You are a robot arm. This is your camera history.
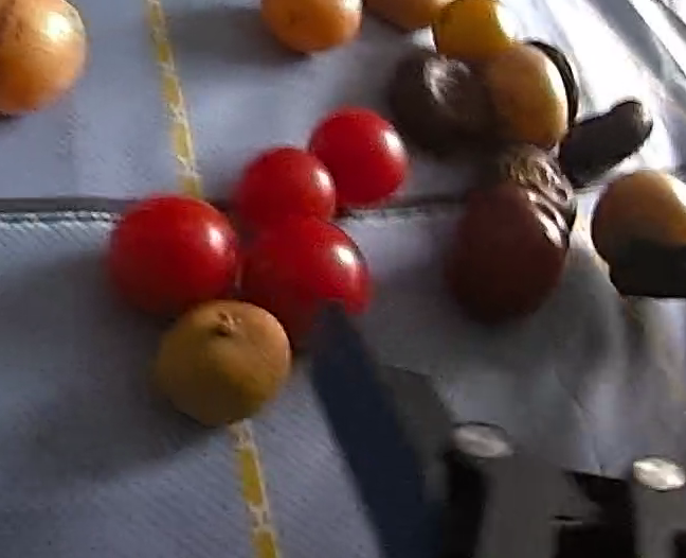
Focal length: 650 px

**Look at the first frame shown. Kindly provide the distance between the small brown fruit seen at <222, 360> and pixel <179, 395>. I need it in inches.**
0.5 in

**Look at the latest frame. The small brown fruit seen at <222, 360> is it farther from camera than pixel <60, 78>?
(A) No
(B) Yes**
A

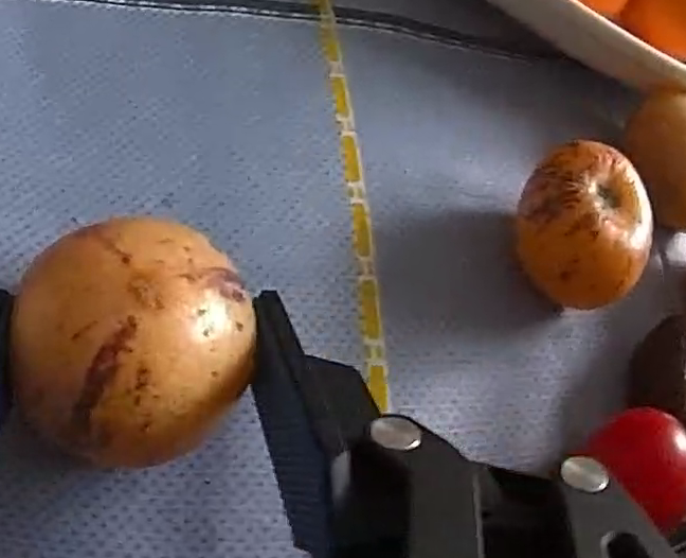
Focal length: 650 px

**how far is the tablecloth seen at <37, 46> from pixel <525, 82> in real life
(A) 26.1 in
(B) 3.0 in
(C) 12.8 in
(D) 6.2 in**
D

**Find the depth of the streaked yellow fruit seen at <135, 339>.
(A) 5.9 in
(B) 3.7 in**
B

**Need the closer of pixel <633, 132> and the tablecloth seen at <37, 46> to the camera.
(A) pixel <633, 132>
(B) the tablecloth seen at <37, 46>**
B

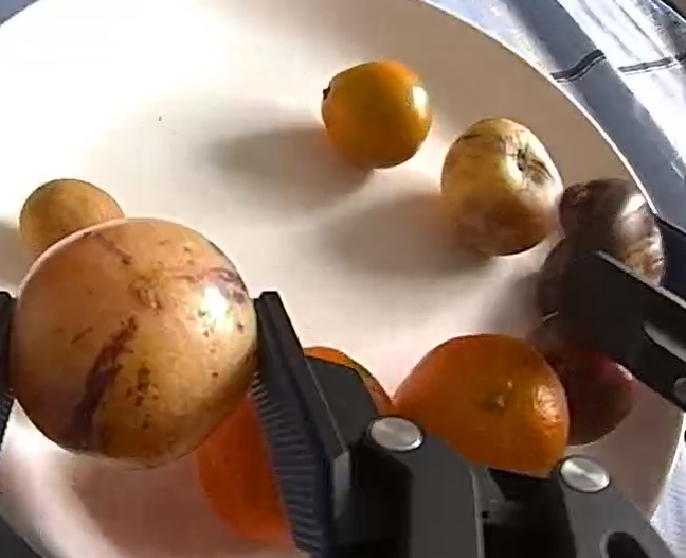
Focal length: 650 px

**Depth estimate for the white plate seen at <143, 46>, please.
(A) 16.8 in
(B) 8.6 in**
B

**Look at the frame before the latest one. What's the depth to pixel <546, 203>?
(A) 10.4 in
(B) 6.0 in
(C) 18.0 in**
B

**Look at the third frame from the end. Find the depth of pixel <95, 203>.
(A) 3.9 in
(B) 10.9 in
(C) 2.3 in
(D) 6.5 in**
D

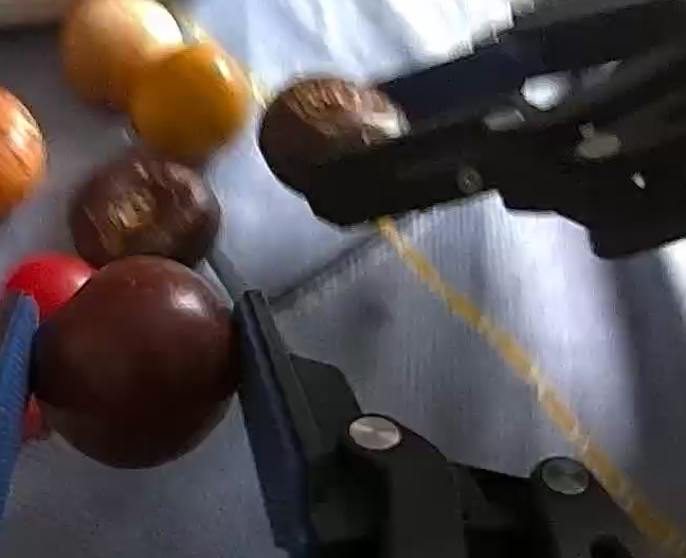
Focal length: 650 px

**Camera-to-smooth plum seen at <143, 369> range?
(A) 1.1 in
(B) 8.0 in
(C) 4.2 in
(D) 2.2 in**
C

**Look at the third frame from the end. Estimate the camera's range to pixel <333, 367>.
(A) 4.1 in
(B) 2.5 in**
A

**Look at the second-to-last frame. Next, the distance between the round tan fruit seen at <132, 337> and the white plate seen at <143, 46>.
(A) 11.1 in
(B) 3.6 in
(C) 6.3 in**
C

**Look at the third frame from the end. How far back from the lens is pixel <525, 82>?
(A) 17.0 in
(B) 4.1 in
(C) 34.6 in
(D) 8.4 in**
D

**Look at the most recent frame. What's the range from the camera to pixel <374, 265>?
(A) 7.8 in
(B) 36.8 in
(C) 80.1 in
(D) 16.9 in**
A

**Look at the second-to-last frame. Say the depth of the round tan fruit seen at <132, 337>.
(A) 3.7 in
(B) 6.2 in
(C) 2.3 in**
A

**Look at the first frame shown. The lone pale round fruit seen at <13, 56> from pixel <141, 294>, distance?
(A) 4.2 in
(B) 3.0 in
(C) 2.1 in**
B

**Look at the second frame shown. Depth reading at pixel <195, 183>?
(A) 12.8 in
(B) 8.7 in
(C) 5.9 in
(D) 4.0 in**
C

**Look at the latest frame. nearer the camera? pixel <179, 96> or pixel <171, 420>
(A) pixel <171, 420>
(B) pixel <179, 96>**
A

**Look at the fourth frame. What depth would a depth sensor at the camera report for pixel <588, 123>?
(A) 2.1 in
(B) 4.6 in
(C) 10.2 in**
B

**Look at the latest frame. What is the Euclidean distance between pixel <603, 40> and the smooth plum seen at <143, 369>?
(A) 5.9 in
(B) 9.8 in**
A

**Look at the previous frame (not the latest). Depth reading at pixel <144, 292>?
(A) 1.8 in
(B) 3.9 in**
B

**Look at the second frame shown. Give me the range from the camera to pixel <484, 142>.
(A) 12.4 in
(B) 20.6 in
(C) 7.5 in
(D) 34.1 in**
C

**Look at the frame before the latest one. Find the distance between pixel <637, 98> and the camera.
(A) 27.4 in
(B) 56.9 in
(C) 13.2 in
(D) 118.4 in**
C

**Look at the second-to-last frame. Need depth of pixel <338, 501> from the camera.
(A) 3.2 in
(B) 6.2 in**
A

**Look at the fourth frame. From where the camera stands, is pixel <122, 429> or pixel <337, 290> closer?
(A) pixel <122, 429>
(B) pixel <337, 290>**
A

